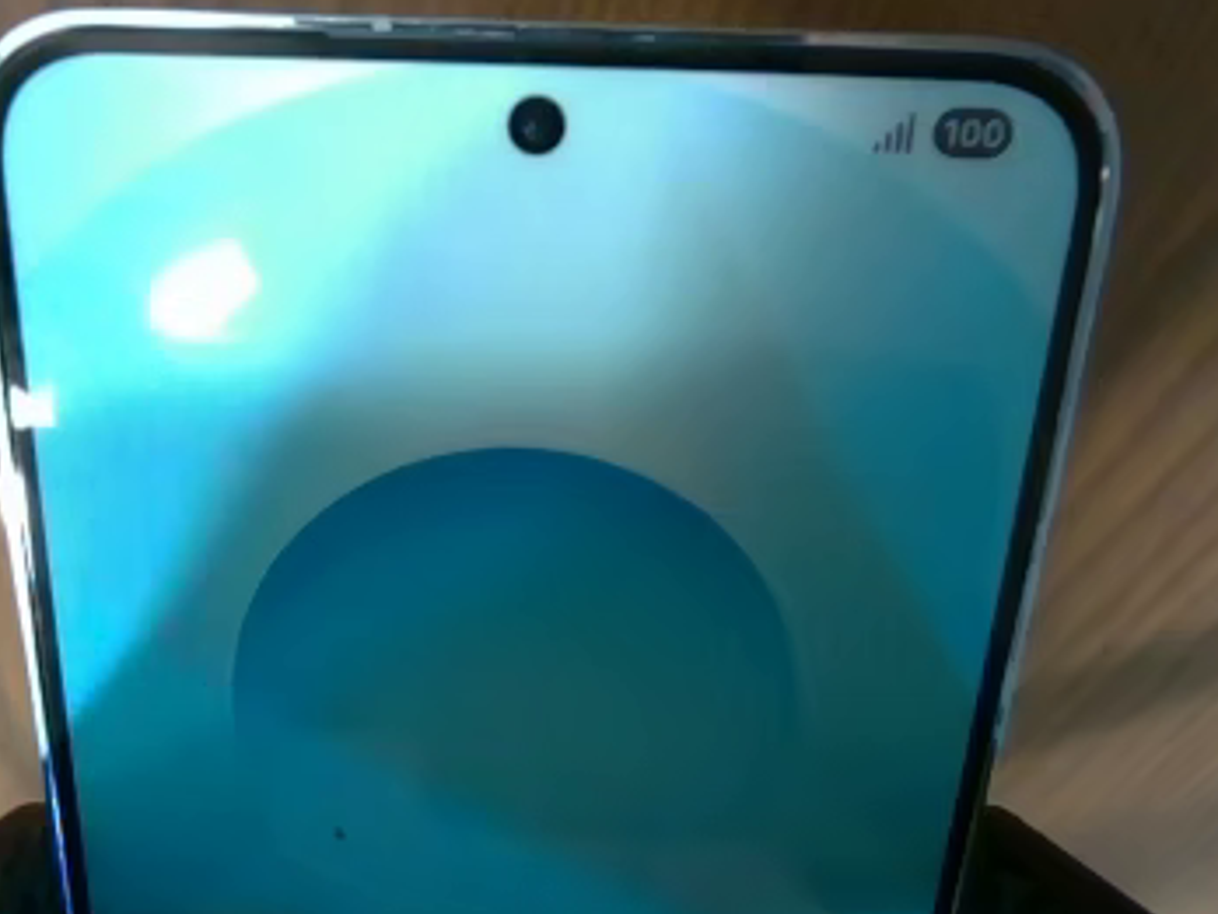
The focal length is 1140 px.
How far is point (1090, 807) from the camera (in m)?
0.310
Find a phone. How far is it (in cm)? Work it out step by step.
Pixel: (537, 334)
Opposite edges: (15, 560), (1034, 560)
Apparent size = 1034 − 15 = 1019 px
True size ≈ 7.1 cm
Distance from the camera = focal length × true size / apparent size = 1140 × 7.1 / 1019 = 7.9 cm
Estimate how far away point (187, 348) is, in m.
0.075
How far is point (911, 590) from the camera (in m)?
0.079
